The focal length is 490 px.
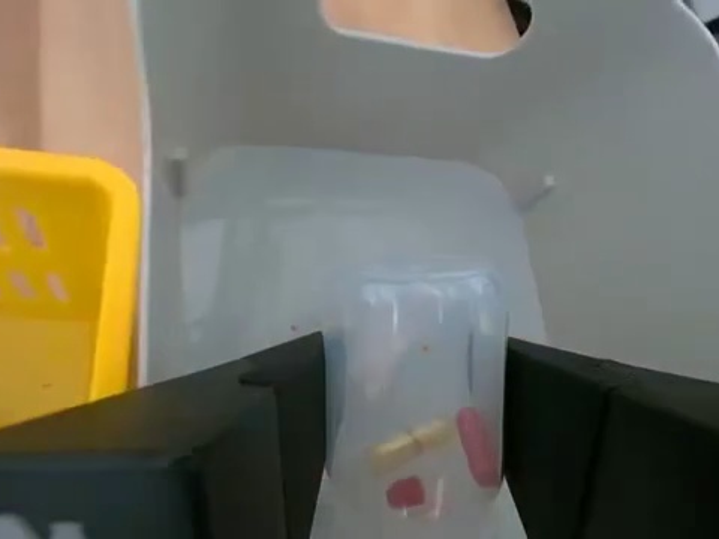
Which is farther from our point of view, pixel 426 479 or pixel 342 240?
pixel 342 240

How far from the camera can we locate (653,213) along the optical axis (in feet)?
0.427

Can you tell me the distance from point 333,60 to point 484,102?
0.177 ft

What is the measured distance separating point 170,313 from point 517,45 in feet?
0.428

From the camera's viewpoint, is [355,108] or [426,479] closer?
[426,479]

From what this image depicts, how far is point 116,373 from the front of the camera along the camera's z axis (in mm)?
76

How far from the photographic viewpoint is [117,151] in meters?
0.147

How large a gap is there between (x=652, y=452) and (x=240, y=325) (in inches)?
4.36

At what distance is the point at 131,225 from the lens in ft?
0.274

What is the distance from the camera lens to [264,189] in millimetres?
158

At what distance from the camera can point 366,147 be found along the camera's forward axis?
17.3 cm

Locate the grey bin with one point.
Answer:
(629, 225)

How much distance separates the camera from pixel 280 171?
162 millimetres

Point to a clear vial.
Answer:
[421,434]

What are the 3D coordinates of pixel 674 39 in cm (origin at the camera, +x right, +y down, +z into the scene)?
(8.2, -6.0, 12.5)

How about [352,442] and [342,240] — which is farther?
[342,240]

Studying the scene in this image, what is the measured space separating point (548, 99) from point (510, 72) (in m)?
0.016

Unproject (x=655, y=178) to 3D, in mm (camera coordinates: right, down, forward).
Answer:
(81, -25, 131)

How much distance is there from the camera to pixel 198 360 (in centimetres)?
13.3
